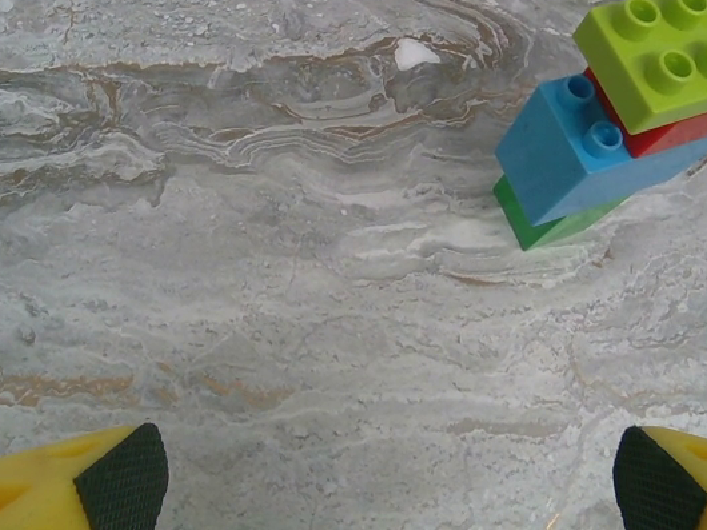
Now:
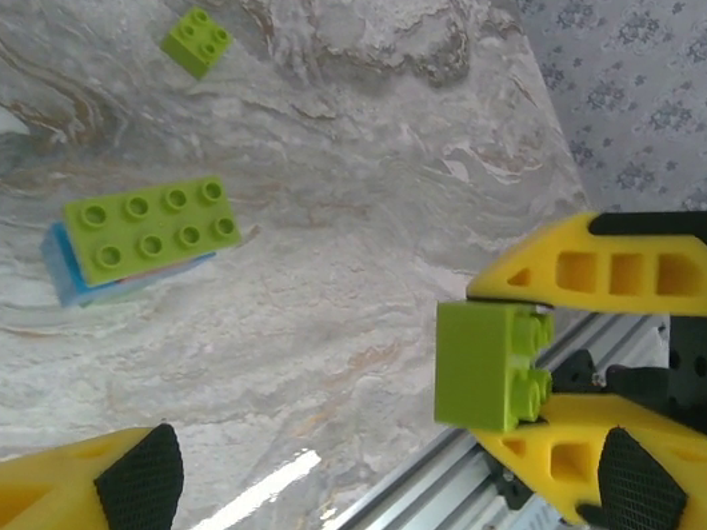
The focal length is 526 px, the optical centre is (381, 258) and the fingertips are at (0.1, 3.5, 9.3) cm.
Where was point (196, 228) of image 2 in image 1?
out of view
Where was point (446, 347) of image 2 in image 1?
out of view
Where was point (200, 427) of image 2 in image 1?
[695, 418]
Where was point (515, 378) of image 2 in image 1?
out of view
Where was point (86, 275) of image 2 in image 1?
[635, 107]
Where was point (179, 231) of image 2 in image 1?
out of view
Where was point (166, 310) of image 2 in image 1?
[619, 255]
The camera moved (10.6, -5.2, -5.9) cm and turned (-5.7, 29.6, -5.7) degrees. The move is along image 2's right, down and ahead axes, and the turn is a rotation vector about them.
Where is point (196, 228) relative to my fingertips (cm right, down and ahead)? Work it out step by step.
Match in image 1: out of view, so can't triangulate
Estimated depth ≈ 21.6 cm
Right of the camera = (x - centre x) * depth / focal length = (196 - 381) * 21.6 / 526 = -7.6 cm
Down from the camera = (y - centre y) * depth / focal length = (228 - 258) * 21.6 / 526 = -1.2 cm
Offset = (right, down, depth) - fingertips = (-7.6, -1.2, 21.6) - (0.1, 3.5, 9.3) = (-7.7, -4.7, 12.3) cm
Between the fingers? no
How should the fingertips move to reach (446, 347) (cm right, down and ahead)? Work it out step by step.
Match in image 1: out of view, so can't triangulate
Estimated depth ≈ 13.6 cm
Right of the camera = (x - centre x) * depth / focal length = (446 - 381) * 13.6 / 526 = 1.7 cm
Down from the camera = (y - centre y) * depth / focal length = (347 - 258) * 13.6 / 526 = 2.3 cm
Offset = (right, down, depth) - fingertips = (1.7, 2.3, 13.6) - (0.1, 3.5, 9.3) = (1.6, -1.2, 4.3) cm
Between the fingers? no
